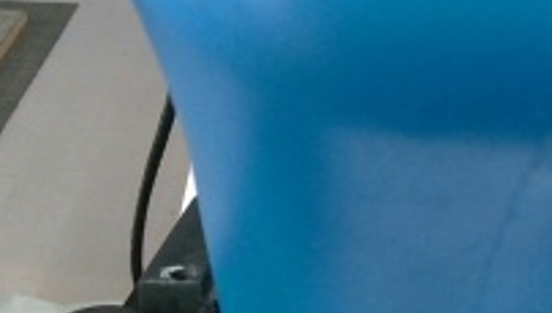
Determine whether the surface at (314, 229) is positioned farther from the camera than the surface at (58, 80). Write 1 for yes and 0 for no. 0
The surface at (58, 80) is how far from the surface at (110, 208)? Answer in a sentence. The surface at (110, 208) and the surface at (58, 80) sit about 0.5 m from each other.
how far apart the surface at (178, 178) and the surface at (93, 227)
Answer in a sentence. A straight line from the surface at (178, 178) to the surface at (93, 227) would be 0.2 m long.
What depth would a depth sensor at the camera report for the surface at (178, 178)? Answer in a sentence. Seen from the camera, the surface at (178, 178) lies at a depth of 1.3 m.
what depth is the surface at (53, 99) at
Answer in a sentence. Seen from the camera, the surface at (53, 99) lies at a depth of 1.5 m.
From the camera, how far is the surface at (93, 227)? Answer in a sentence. The surface at (93, 227) has a depth from the camera of 1.2 m.
